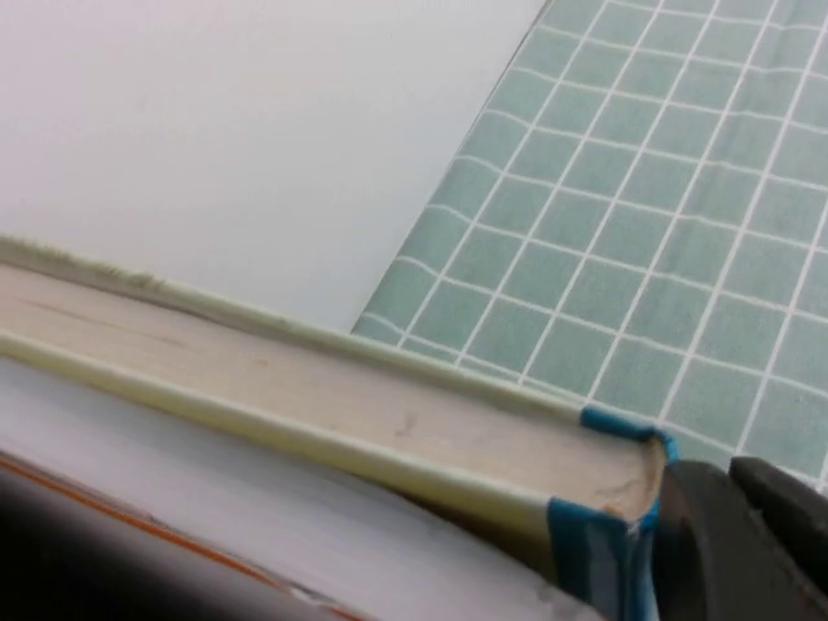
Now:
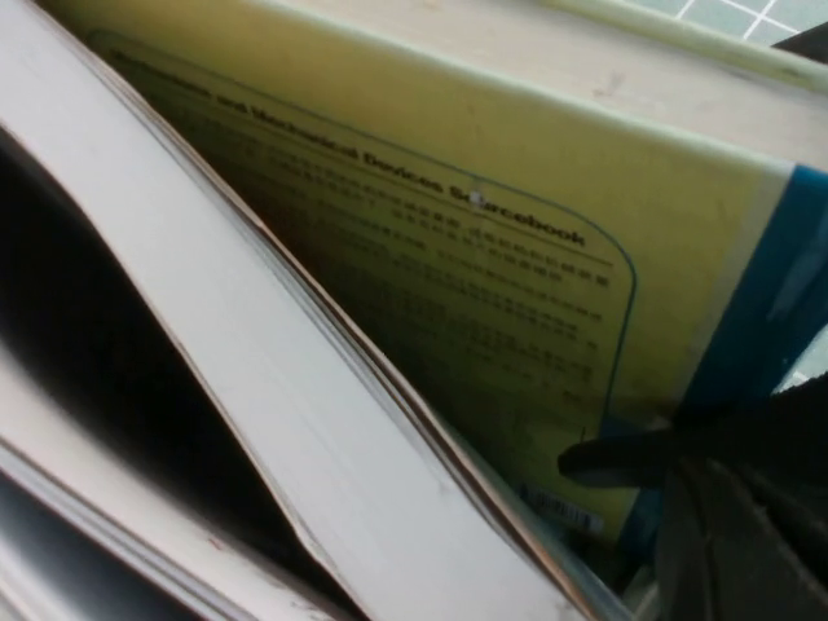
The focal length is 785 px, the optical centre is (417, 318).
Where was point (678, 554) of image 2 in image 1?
on the gripper
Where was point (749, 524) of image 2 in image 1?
on the gripper
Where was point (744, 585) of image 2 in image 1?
on the gripper
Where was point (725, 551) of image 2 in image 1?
on the gripper
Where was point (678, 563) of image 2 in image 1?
on the gripper
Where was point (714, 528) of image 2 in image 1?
on the gripper
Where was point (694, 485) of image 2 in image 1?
on the gripper
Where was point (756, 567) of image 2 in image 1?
on the gripper
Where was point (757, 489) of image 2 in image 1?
on the gripper
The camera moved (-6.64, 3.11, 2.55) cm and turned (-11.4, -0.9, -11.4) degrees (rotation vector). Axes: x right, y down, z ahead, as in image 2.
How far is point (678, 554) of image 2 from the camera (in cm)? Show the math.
Same point in image 1: it moves with the camera, so can't triangulate
Depth by eye ≈ 10.5 cm
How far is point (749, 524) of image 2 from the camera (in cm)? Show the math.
Same point in image 1: it moves with the camera, so can't triangulate
Depth by eye ≈ 9.1 cm
